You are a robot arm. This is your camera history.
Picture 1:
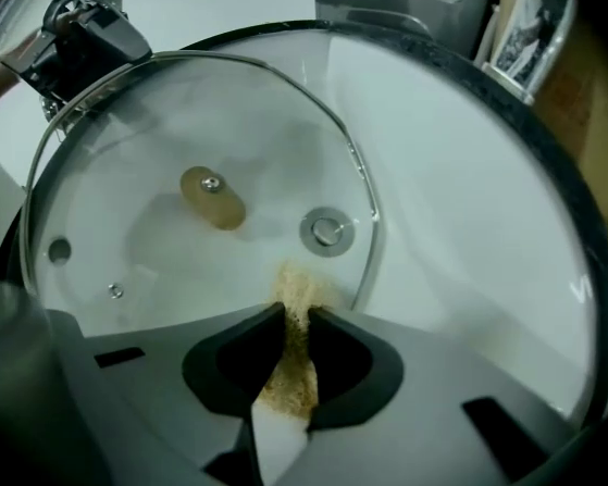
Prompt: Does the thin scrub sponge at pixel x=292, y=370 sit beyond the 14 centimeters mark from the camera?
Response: no

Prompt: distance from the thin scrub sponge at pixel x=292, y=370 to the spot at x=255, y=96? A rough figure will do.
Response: My estimate is 29 centimeters.

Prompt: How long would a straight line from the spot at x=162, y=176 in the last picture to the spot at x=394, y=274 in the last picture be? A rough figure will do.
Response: About 29 centimeters.

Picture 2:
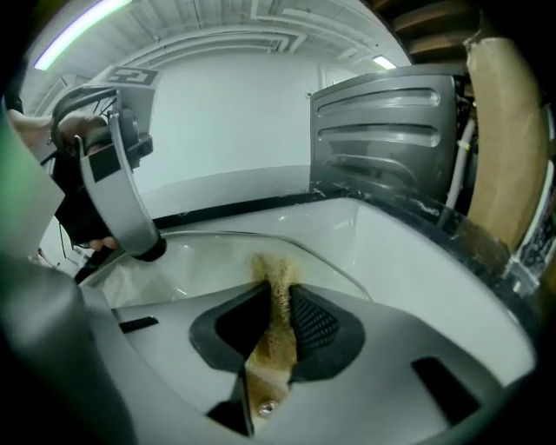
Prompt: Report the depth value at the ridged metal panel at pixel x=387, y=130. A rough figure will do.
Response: 25 centimeters from the camera.

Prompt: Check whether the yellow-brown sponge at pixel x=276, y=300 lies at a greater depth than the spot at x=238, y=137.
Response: no

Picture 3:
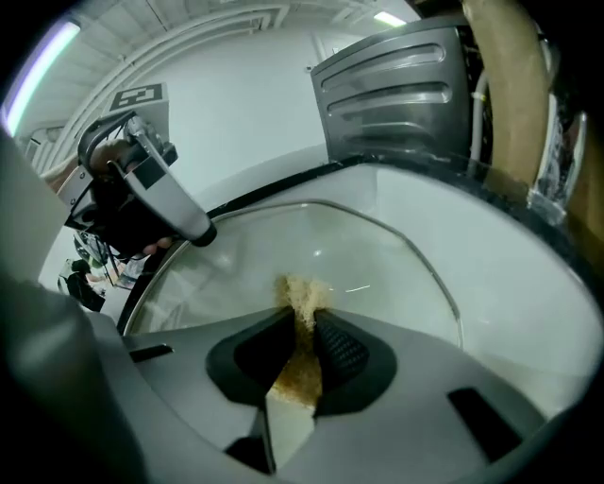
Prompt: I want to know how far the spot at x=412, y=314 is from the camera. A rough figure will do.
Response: Its depth is about 14 centimeters.

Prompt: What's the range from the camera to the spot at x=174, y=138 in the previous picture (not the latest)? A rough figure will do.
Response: It's roughly 34 centimeters from the lens.

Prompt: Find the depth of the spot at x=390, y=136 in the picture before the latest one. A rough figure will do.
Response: Estimated at 25 centimeters.

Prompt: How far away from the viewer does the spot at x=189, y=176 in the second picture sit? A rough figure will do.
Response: That's 41 centimeters.

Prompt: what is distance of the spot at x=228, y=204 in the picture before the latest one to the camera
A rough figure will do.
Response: Maybe 13 centimeters.

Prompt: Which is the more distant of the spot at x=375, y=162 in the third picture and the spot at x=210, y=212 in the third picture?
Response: Farther: the spot at x=375, y=162 in the third picture

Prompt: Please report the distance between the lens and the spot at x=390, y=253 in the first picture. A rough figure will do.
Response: Approximately 17 centimeters.

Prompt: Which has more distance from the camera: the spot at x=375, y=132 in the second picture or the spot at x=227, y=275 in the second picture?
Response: That would be the spot at x=375, y=132 in the second picture.

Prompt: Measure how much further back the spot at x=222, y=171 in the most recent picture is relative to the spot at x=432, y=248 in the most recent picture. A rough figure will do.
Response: Just about 29 centimeters.

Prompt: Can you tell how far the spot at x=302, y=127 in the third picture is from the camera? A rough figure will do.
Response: I'd say 47 centimeters.

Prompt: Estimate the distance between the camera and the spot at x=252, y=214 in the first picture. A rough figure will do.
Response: 18 centimeters or so.

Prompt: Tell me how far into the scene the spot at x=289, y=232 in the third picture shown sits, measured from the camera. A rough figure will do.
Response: Estimated at 19 centimeters.

